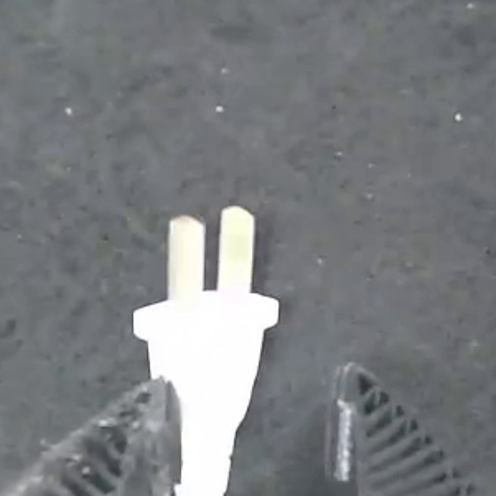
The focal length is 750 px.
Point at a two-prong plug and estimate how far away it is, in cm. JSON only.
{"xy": [206, 353], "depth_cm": 11.7}
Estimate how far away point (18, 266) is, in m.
0.122
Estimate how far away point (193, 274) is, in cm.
12.3
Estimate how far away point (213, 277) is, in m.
0.128
